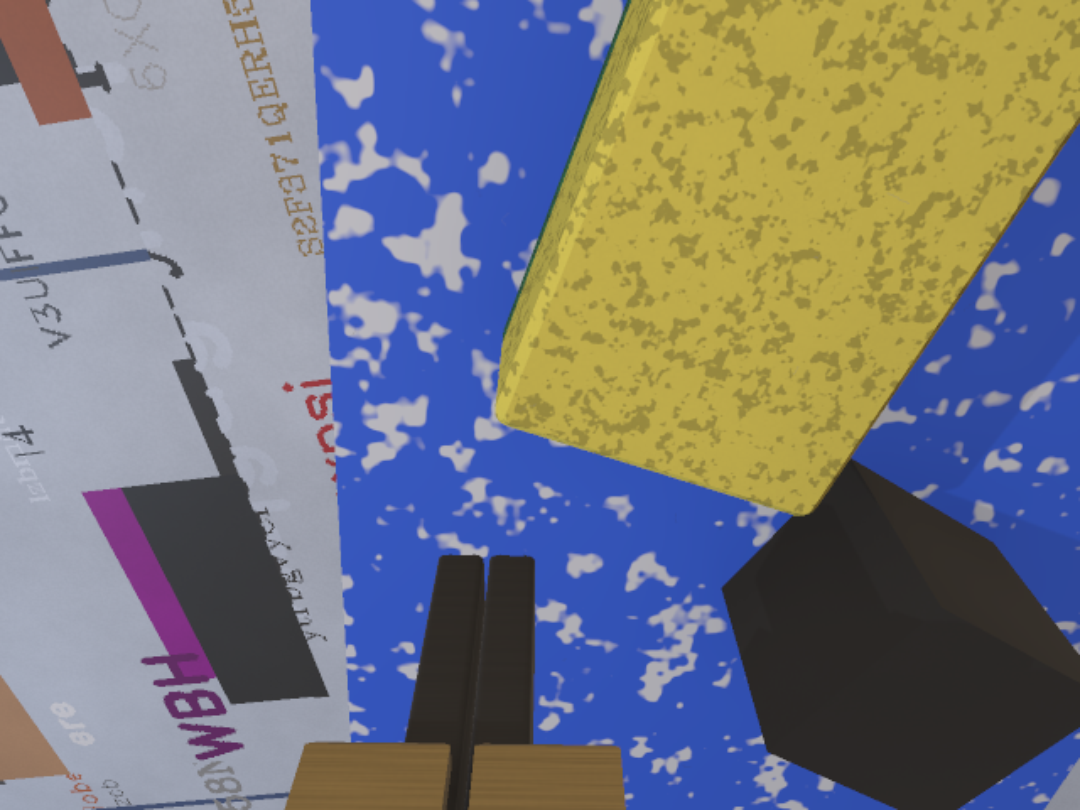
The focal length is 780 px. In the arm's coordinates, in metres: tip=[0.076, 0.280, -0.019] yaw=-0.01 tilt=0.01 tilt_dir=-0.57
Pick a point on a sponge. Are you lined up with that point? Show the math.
Sponge: pixel (777, 226)
Spot straight below the gripper: (504, 423)
Offset right in the picture ~ 0.046 m
Offset up in the picture ~ 0.060 m
Picture right, in the arm's axes = (cos(yaw), sin(yaw)) = (cos(-0.01), sin(-0.01)) = (1.000, -0.010)
Picture up, in the arm's axes = (-sin(yaw), cos(yaw)) = (0.010, 1.000)
Move = offset right * picture right + offset up * picture up = 0.046 * (1.000, -0.010) + 0.060 * (0.010, 1.000) = (0.047, 0.060) m
Goal = tip + move = (0.076, 0.280) + (0.047, 0.060) = (0.123, 0.340) m
Distance to move = sqrt(0.047**2 + 0.060**2) = 0.076 m
Lined up (within 0.02 m)? 0.076 >= 0.02, so no
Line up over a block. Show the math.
Block: pixel (898, 650)
Spot straight below the gripper: (504, 423)
Offset right in the picture ~ 0.080 m
Offset up in the picture ~ -0.020 m
Picture right, in the arm's axes = (cos(yaw), sin(yaw)) = (cos(-0.01), sin(-0.01)) = (1.000, -0.010)
Picture up, in the arm's axes = (-sin(yaw), cos(yaw)) = (0.010, 1.000)
Move = offset right * picture right + offset up * picture up = 0.080 * (1.000, -0.010) + (-0.020) * (0.010, 1.000) = (0.080, -0.021) m
Goal = tip + move = (0.076, 0.280) + (0.080, -0.021) = (0.156, 0.259) m
Distance to move = sqrt(0.080**2 + (-0.021)**2) = 0.083 m
Lined up before moving (within 0.02 m)? 0.083 >= 0.02, so no
